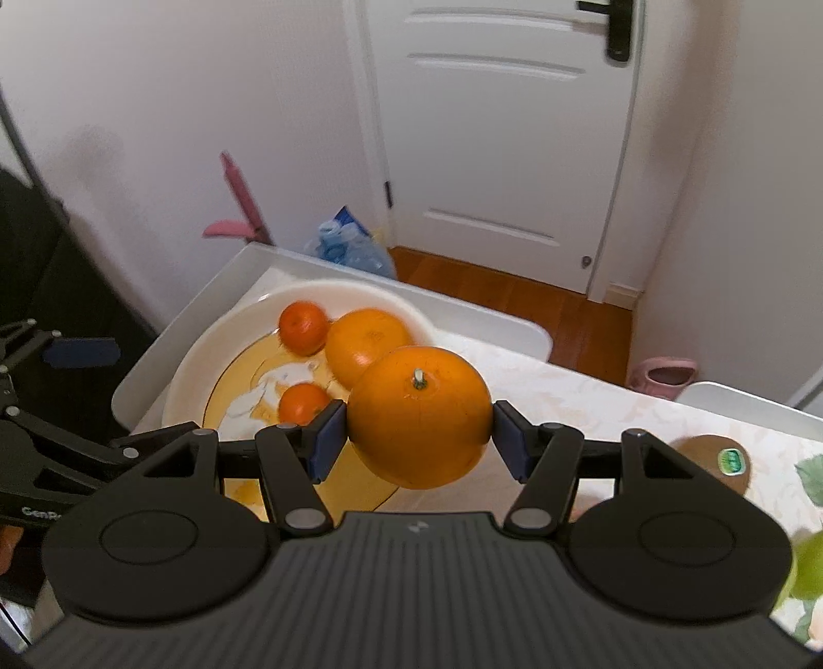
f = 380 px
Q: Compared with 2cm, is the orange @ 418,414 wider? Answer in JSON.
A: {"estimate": true}
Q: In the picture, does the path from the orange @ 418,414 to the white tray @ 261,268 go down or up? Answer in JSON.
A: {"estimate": "up"}
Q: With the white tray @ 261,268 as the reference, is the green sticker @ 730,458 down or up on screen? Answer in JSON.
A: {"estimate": "down"}
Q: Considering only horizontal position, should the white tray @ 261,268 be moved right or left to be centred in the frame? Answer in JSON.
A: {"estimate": "right"}
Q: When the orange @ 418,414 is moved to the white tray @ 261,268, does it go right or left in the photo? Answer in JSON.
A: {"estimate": "left"}
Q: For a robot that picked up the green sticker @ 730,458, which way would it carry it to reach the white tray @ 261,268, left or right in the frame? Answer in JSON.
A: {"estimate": "left"}
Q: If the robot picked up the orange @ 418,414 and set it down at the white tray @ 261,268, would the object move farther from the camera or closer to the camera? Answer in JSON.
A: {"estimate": "farther"}
